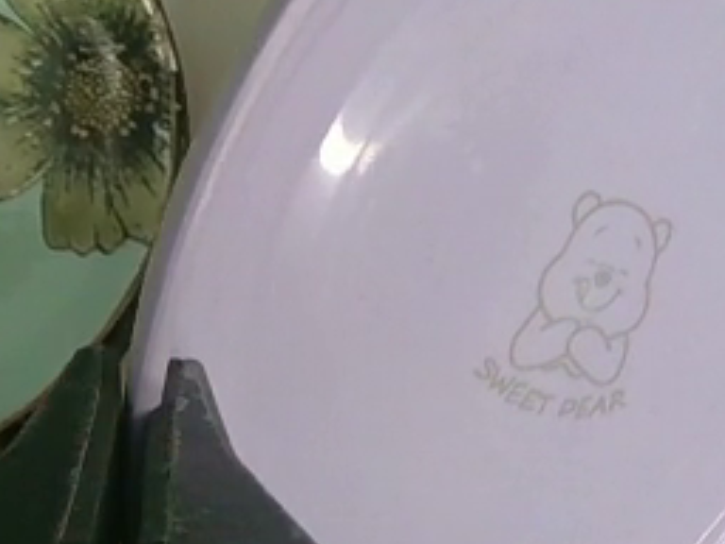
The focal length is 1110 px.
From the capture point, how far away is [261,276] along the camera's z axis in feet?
0.48

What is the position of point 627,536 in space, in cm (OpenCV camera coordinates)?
(5.0, 5.1, 22.5)

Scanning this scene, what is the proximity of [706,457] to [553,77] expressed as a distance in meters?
0.10

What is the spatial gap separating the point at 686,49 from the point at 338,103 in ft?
0.23

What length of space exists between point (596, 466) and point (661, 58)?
0.08m

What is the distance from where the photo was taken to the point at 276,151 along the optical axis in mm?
141

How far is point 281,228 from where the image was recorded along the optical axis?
14.8 cm

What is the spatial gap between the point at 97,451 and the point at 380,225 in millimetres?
69

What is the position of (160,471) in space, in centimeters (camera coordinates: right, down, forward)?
(-1.8, 1.8, 9.9)

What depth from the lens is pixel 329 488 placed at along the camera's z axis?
17.1cm

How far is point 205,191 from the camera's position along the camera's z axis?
4.64 inches

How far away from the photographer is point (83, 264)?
0.33 meters

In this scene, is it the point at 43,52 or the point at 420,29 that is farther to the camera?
the point at 43,52

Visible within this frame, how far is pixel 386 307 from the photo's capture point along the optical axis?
6.65 inches

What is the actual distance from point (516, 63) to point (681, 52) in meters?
0.04

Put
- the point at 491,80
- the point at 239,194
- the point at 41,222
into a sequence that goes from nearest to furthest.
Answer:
the point at 239,194 → the point at 491,80 → the point at 41,222

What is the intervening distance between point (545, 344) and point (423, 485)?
0.03m

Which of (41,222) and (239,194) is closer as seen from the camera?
(239,194)

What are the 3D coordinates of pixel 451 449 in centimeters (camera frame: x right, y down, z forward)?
(1.4, 2.9, 18.8)

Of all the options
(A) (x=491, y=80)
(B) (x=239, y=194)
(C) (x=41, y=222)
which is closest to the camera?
(B) (x=239, y=194)

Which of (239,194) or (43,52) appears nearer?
(239,194)

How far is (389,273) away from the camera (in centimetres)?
16.7

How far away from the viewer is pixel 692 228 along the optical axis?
8.26 inches
